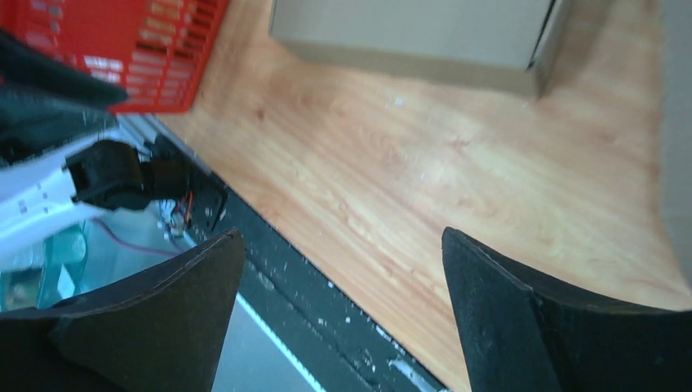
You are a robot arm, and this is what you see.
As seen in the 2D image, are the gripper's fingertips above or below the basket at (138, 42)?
below
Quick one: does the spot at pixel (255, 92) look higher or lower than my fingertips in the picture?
higher
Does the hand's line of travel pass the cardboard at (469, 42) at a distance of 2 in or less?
no
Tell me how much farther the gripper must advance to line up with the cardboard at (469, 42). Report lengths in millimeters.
158 mm
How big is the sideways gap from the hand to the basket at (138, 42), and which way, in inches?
left by 9.5 in
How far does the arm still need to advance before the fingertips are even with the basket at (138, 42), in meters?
0.324 m
